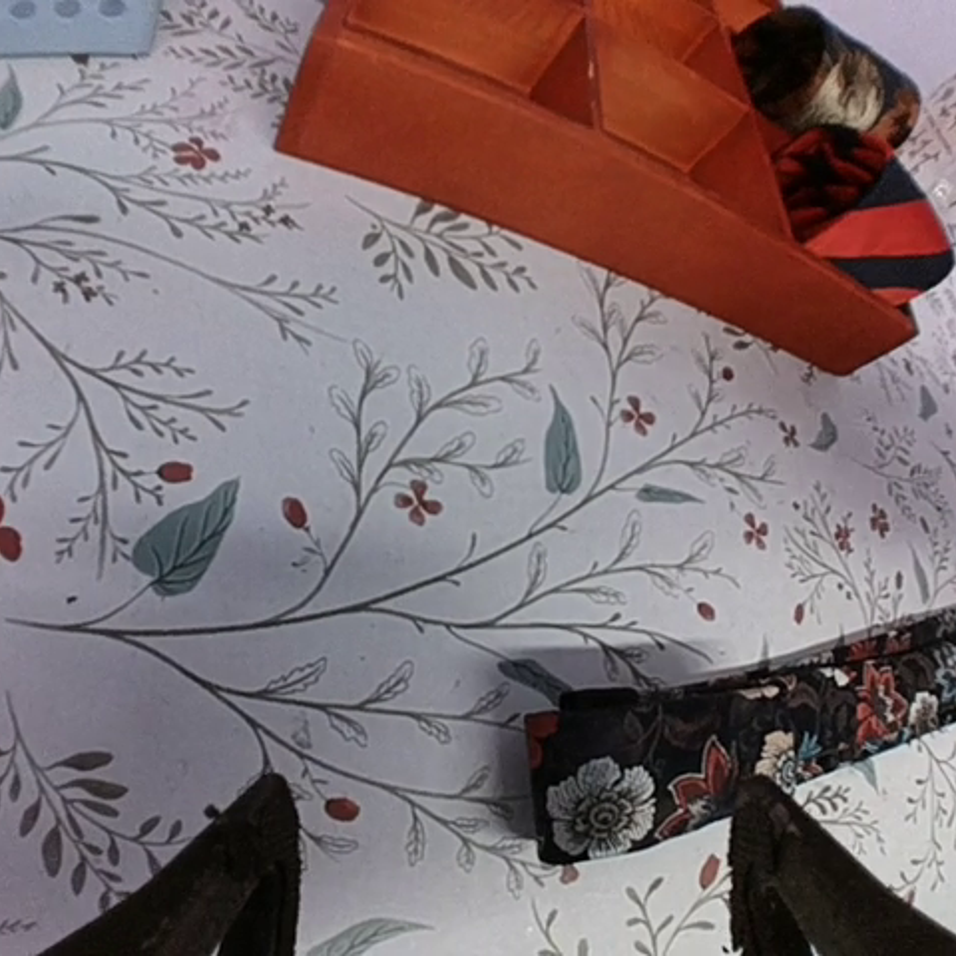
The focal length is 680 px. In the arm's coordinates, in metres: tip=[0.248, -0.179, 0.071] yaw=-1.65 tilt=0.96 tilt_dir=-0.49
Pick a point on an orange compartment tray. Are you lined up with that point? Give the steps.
Orange compartment tray: pixel (592, 128)
Going straight down, the gripper lands at: (379, 785)
Error right in the picture: about 0.036 m
Error up in the picture: about 0.184 m
Picture right, in the arm's axes = (cos(yaw), sin(yaw)) = (cos(-1.65), sin(-1.65)) = (-0.079, -0.997)
Picture up, in the arm's axes = (-sin(yaw), cos(yaw)) = (0.997, -0.079)
Move = error right * picture right + error up * picture up = 0.036 * (-0.079, -0.997) + 0.184 * (0.997, -0.079) = (0.181, -0.050) m
Target = tip + move = (0.248, -0.179) + (0.181, -0.050) = (0.429, -0.229) m
Distance to move = sqrt(0.181^2 + (-0.050)^2) = 0.188 m
Lined up (within 0.02 m)? 0.188 >= 0.02, so no
